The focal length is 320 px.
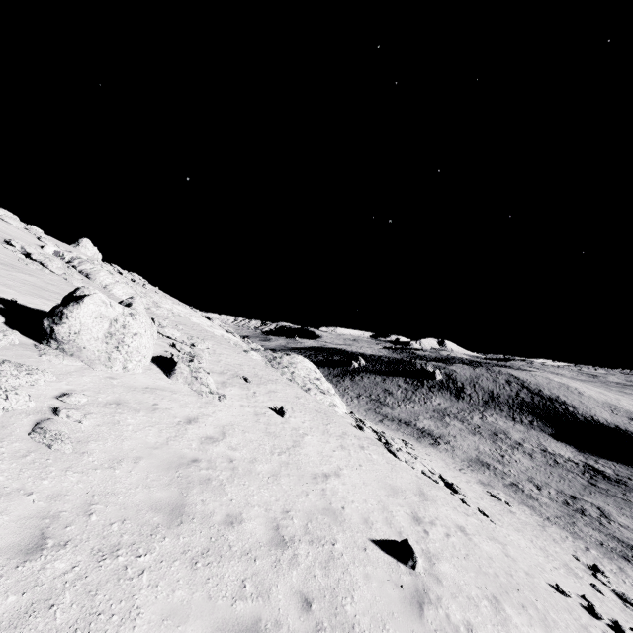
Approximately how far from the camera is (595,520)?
29797 mm

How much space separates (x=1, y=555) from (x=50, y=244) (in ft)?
94.1

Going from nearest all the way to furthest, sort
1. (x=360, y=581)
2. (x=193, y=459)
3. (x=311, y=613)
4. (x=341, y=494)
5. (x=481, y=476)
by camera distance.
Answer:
1. (x=311, y=613)
2. (x=360, y=581)
3. (x=193, y=459)
4. (x=341, y=494)
5. (x=481, y=476)

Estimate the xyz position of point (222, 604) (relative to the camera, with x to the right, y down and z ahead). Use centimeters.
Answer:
(-145, 444, 487)

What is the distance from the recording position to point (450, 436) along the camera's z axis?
52031mm

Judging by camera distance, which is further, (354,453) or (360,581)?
(354,453)

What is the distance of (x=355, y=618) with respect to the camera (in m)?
5.62

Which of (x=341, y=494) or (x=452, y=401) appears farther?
(x=452, y=401)

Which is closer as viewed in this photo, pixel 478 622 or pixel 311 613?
pixel 311 613

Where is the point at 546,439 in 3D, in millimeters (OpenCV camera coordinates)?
(42799, 22918, 58906)

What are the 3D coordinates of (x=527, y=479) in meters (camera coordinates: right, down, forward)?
(26.12, 20.13, 39.16)

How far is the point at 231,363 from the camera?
19.8 m

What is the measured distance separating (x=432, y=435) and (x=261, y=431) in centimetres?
4714

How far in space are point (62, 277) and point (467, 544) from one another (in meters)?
23.7

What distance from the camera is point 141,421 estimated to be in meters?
8.69

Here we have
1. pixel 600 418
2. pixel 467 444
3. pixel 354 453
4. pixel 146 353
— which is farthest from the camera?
pixel 600 418

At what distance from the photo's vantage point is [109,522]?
5.34 m

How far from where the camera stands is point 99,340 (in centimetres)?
1031

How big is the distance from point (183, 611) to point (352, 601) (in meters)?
3.16

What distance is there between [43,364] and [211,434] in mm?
5047

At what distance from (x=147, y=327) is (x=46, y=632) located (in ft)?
33.7

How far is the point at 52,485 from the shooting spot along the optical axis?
5.51 m

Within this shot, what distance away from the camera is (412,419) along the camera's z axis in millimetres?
59625
